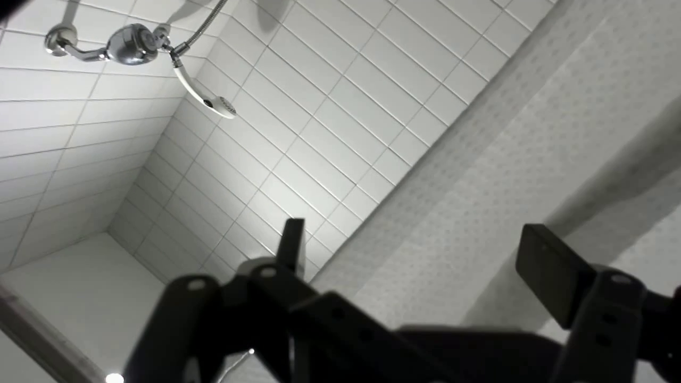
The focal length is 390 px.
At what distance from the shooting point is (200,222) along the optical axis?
1.34 meters

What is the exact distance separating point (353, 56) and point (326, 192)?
403 mm

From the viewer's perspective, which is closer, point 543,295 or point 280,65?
point 543,295

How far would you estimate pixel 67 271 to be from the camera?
123.7 cm

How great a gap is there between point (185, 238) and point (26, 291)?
17.82 inches

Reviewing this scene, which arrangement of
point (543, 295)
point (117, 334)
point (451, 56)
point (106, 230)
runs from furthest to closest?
1. point (106, 230)
2. point (117, 334)
3. point (451, 56)
4. point (543, 295)

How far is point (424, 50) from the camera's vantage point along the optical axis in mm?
1031

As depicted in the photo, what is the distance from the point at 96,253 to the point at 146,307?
0.26 meters

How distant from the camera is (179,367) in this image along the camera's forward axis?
3.07 inches

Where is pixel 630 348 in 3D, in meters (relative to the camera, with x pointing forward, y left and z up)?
(0.081, -0.060, -0.033)

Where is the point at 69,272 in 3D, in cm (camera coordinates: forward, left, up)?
(124.0, 86.1, -25.8)

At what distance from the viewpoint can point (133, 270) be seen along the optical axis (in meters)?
1.40

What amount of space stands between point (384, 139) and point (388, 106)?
3.70 inches

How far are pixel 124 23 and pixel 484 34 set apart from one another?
2.763ft

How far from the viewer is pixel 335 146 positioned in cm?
115.4

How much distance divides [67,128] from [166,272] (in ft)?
2.23

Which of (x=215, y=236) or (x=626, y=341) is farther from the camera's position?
(x=215, y=236)

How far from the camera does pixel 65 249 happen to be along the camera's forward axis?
4.206ft

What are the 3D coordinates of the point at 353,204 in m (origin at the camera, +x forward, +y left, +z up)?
(1.184, -0.036, -0.038)

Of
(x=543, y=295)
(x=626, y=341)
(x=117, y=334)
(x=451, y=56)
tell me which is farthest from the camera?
(x=117, y=334)

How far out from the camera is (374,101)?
1095 mm

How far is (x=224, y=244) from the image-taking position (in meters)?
1.34
